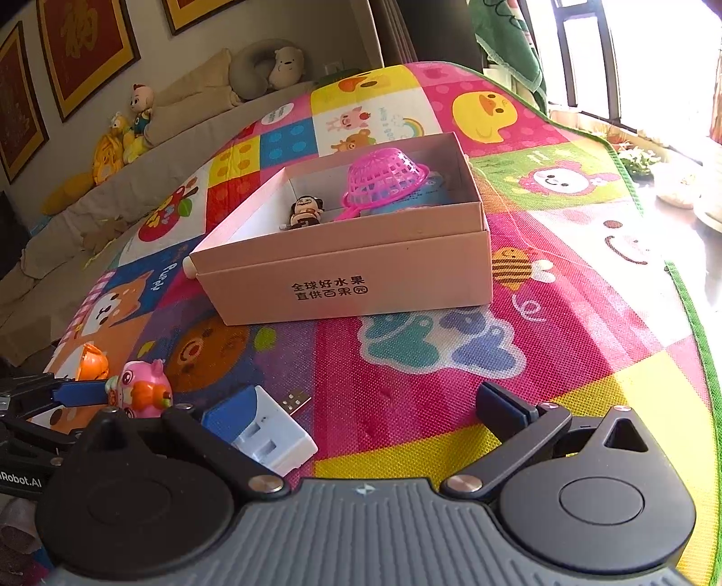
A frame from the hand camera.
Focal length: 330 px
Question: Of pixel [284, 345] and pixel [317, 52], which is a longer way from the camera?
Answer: pixel [317, 52]

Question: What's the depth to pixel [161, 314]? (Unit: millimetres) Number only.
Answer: 312

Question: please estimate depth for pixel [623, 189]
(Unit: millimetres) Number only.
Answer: 289

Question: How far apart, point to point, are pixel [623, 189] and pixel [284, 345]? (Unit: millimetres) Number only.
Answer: 399

